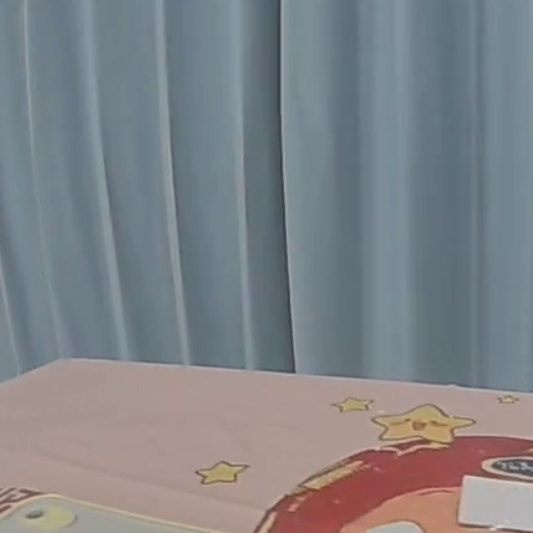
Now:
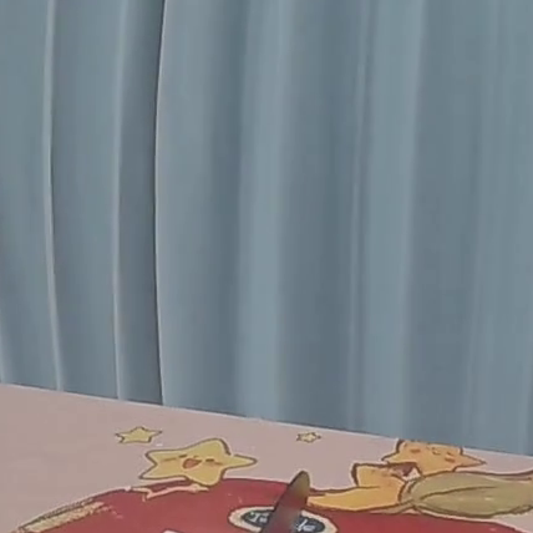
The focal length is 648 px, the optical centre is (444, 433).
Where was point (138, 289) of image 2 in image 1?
[267, 275]
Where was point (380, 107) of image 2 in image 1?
[498, 95]
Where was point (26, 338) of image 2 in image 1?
[151, 330]
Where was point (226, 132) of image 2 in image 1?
[347, 124]
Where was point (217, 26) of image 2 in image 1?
[332, 23]
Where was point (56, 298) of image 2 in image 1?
[183, 287]
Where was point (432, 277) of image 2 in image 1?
out of view
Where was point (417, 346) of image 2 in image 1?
out of view
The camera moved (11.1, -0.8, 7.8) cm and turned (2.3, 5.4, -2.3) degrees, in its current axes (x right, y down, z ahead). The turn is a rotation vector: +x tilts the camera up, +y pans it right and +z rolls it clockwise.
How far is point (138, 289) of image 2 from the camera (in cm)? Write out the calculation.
Match in image 1: (267, 275)
Lens distortion: too large to triangulate
Estimated depth ≈ 106.6 cm
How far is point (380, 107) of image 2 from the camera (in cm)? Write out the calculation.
Match in image 1: (498, 95)
Lens distortion: too large to triangulate
Estimated depth ≈ 90.9 cm
